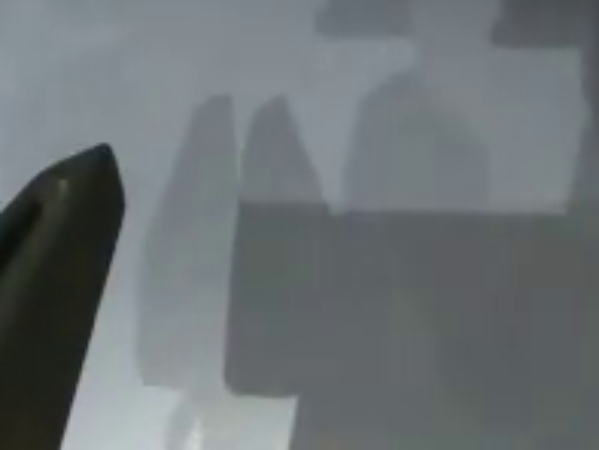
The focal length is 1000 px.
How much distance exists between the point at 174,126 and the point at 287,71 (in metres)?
0.024

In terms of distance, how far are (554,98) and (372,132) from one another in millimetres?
34

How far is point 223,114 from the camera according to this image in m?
0.192

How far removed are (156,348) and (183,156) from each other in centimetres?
3.6

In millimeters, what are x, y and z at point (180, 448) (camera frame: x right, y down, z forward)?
(-20, 40, 183)

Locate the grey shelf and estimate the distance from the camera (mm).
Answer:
(372, 19), 189 mm

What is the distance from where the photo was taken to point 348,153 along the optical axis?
0.186m

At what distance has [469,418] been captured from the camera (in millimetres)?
173

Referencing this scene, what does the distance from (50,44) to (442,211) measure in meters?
0.084

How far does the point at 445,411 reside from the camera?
0.572 feet

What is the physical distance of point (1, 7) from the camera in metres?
0.206

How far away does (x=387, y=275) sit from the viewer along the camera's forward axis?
181 millimetres

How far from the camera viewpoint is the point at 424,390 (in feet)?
0.576

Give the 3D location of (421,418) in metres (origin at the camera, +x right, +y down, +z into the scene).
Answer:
(0.022, 0.034, 0.175)

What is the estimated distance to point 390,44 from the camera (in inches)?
7.39
